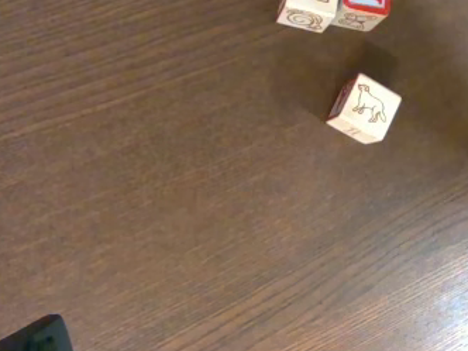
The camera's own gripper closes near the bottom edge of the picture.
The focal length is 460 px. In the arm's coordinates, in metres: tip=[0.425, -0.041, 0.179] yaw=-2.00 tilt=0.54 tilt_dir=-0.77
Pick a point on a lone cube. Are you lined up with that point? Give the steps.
Lone cube: pixel (364, 107)
Going straight down, the gripper lands at: (234, 245)
Gap right in the image ≈ 0.071 m
Gap up in the image ≈ 0.082 m
Image right, in the arm's axes = (cos(yaw), sin(yaw)) = (cos(-2.00), sin(-2.00)) = (-0.416, -0.909)
Image up, in the arm's axes = (-sin(yaw), cos(yaw)) = (0.909, -0.416)
Move = gap right × image right + gap up × image up = 0.071 × (-0.416, -0.909) + 0.082 × (0.909, -0.416) = (0.045, -0.099) m
Target = tip + move = (0.425, -0.041) + (0.045, -0.099) = (0.470, -0.140) m
Length of the move = √(0.045² + (-0.099)²) = 0.109 m
Lined up (within 0.02 m)? 0.109 ≥ 0.02, so no
